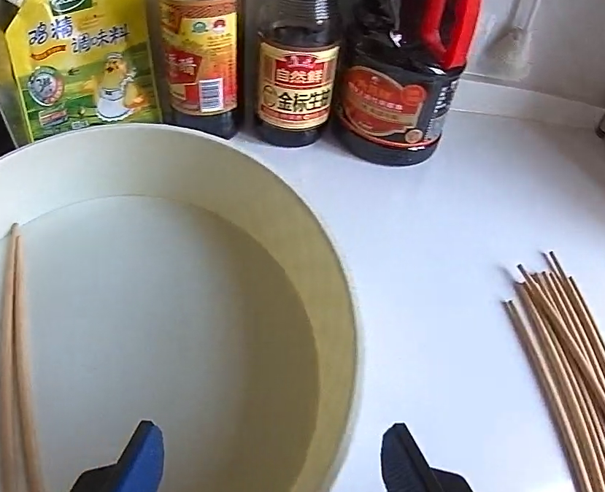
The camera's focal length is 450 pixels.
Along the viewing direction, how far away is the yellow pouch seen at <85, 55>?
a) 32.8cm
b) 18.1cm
a
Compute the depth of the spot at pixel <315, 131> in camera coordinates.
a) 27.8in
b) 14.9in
b
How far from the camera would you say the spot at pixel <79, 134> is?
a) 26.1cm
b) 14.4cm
a
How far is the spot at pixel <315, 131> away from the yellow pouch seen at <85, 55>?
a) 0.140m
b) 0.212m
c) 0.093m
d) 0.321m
b
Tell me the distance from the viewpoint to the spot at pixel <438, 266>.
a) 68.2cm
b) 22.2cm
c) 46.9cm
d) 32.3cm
d
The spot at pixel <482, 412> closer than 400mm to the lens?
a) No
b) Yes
b
